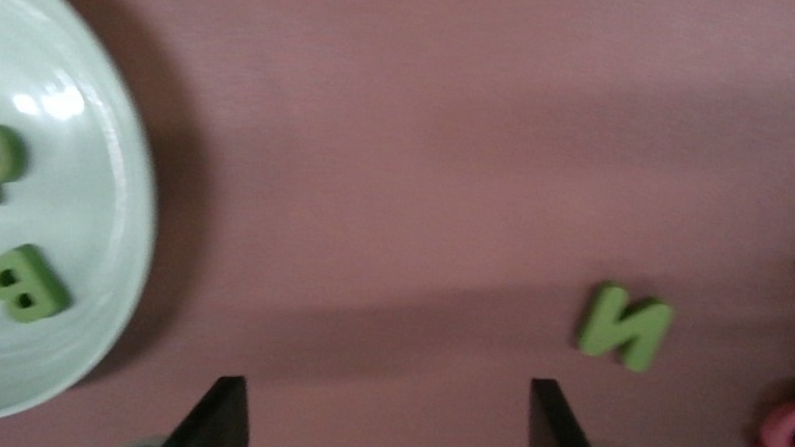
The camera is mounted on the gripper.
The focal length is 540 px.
The green plate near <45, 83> on the left side of the tool? Yes or no?
=> yes
Tell me how far into the scene the green plate sits, measured from the camera. Use centimeters. A rough figure will do. Answer in a sentence.
=> I'd say 22 centimeters.
What left/right and up/down correction puts the green letter near <17, 276> dead ahead of the jaws, in centimeters? A rough figure will do. Answer in a sentence.
=> Jog 16 centimeters to the left and 3 centimeters up.
if the hand moves 3 centimeters straight ahead, does it still fall short of the green letter near <17, 276>
Yes or no?
=> yes
